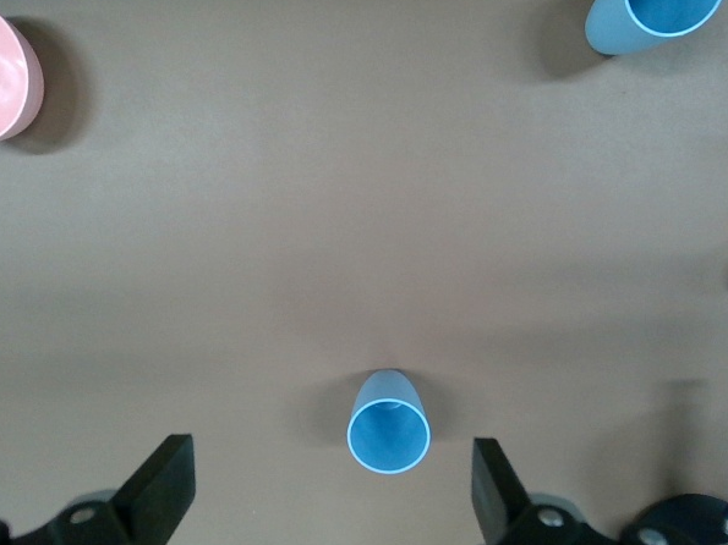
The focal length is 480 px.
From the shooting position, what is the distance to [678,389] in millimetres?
529

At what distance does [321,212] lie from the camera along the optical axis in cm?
50.9

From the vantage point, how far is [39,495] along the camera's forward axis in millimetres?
590

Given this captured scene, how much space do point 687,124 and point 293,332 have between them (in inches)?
18.44

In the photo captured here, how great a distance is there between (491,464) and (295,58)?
1.495ft

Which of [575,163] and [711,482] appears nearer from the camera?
[575,163]

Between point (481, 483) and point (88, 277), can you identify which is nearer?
point (481, 483)

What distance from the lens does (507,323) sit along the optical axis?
1.718ft

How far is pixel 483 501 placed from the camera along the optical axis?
0.13 m

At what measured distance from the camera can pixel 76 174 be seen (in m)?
0.51

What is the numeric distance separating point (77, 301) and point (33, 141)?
17.9 cm

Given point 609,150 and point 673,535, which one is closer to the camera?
point 673,535

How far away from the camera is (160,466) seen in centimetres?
12.8

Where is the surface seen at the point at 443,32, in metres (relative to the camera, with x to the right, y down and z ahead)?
(0.079, -0.239, 0.469)

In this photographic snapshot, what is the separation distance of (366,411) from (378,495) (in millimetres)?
116

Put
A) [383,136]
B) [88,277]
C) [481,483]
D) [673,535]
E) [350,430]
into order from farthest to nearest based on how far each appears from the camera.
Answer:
[88,277]
[383,136]
[350,430]
[481,483]
[673,535]

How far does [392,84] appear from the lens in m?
0.48

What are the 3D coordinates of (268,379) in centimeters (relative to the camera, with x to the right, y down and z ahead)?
(-11.0, 12.4, 54.9)

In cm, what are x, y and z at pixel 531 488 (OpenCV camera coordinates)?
(20.2, 26.0, 56.1)

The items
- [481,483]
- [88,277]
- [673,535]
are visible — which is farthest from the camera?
[88,277]

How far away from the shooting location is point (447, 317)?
52.6 cm

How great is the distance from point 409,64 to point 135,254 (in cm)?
35.8

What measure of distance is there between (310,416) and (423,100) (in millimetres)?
373
